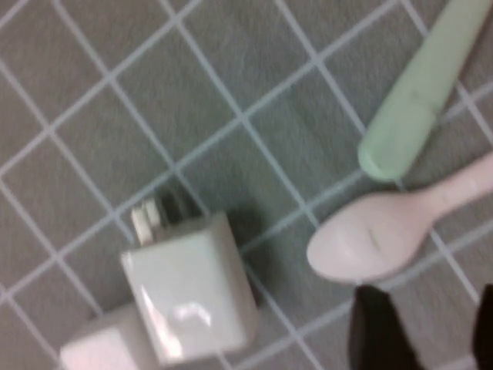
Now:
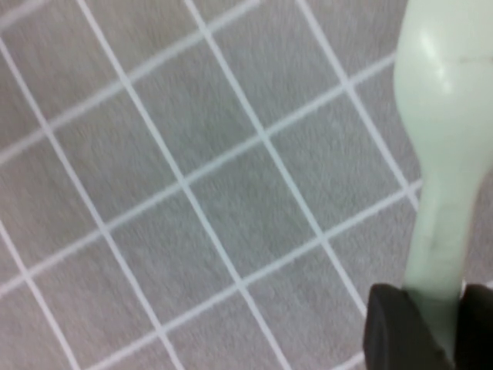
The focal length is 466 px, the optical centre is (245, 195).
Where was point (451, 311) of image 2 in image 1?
moved
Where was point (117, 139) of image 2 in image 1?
out of view
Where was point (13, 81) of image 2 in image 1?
out of view
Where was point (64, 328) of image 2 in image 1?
out of view
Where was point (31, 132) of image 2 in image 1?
out of view
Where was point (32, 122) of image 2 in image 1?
out of view
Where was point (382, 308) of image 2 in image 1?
on the gripper
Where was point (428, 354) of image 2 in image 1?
on the gripper
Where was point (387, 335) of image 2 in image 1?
on the gripper
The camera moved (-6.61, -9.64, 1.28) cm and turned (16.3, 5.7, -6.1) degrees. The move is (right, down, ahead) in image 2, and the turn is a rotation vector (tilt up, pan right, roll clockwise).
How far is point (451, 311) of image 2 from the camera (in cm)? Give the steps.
Same point in image 1: it moved, so can't triangulate
Depth by eye ≈ 11.0 cm
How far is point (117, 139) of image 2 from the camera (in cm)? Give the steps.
Same point in image 1: out of view, so can't triangulate
Depth by eye ≈ 20.7 cm
